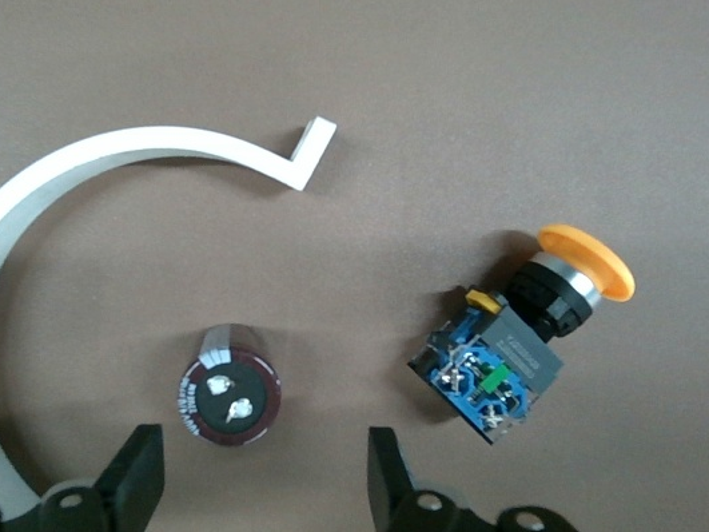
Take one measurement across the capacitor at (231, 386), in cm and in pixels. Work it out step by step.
Actual size: about 2.9 cm
Endpoints: (190, 364), (277, 411)
Size in the image = sqrt((277 - 190)^2 + (411 - 364)^2) = 99 px
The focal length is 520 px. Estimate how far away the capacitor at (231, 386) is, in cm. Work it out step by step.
Distance from the camera = focal length * actual size / size in the image = 520 * 2.9 / 99 = 15.2 cm
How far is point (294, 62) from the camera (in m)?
0.19
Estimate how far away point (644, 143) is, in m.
0.21
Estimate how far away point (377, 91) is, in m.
0.20
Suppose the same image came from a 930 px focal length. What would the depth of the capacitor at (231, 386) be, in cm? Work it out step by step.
Distance from the camera = focal length * actual size / size in the image = 930 * 2.9 / 99 = 27.2 cm
